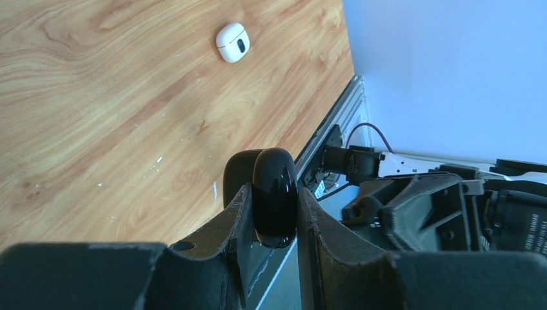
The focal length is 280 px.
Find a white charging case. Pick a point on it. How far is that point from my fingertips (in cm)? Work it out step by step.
Where the fingertips would meet: at (275, 190), depth ~ 14.9 cm
White charging case: at (232, 37), depth ~ 37.7 cm
Ahead = object depth - fingertip depth = 37.7 - 14.9 = 22.8 cm
Right of the fingertips ~ -6.1 cm
Down from the fingertips ~ -18.1 cm
Distance = sqrt(ahead**2 + right**2 + down**2) = sqrt(22.8**2 + (-6.1)**2 + (-18.1)**2) = 29.7 cm
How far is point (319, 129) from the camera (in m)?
0.665
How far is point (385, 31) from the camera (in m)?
0.704
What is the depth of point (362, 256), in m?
0.068
